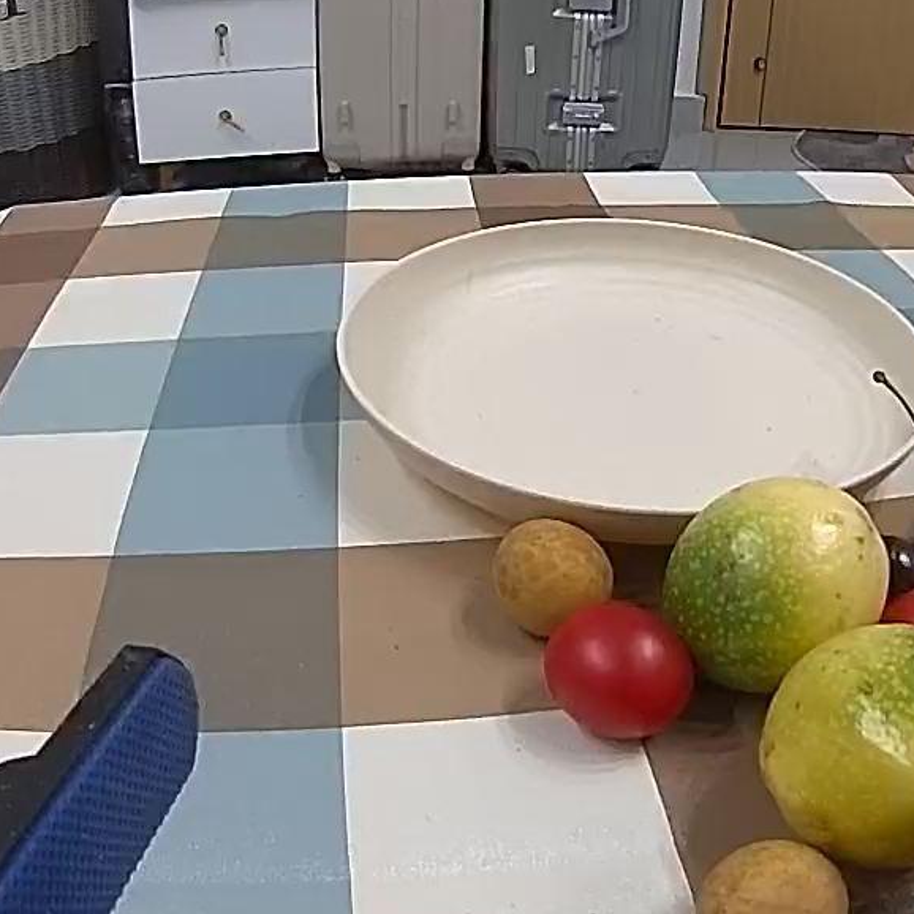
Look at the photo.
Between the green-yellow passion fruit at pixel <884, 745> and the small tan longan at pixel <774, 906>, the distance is 4.0 centimetres.
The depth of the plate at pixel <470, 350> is 39.5 centimetres.
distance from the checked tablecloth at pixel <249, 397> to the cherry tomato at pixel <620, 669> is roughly 21.0 centimetres
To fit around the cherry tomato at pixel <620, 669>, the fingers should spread 3.7 centimetres.
